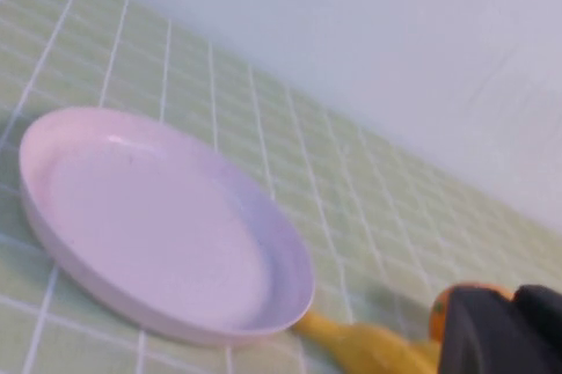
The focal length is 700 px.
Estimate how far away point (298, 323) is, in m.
0.408
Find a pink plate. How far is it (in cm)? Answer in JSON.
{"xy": [152, 221], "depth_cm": 41.6}
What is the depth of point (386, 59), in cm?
76.9
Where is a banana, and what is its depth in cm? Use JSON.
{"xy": [376, 358], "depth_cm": 38.8}
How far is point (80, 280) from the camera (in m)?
0.332
